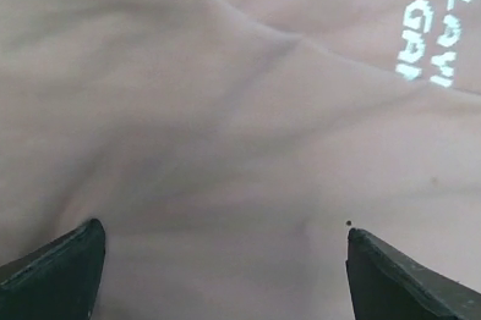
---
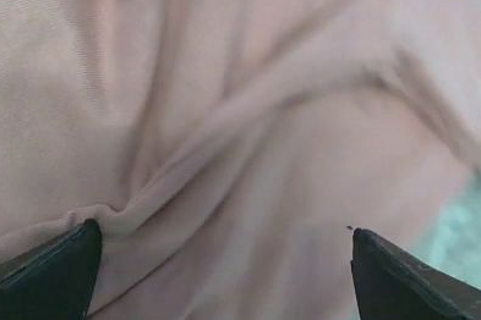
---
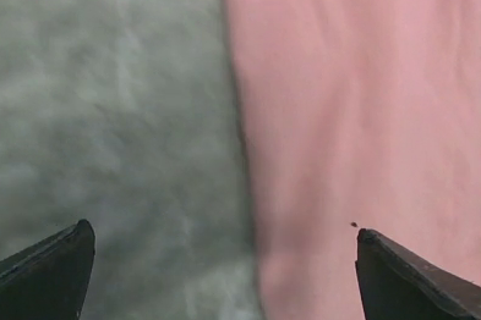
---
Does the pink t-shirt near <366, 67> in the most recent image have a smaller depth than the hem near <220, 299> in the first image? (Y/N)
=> N
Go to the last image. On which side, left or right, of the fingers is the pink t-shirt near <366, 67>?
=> Right
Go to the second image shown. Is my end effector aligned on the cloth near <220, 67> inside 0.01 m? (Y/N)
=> N
